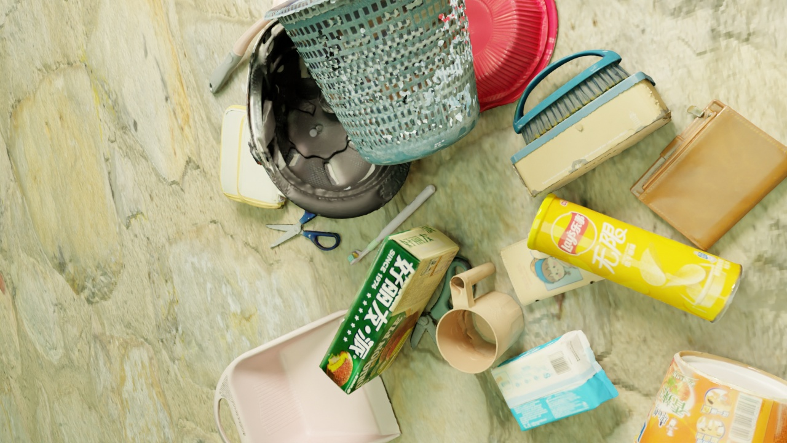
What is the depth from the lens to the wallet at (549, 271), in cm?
71.9
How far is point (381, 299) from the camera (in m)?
0.76
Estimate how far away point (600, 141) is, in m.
0.61
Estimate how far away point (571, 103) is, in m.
0.64
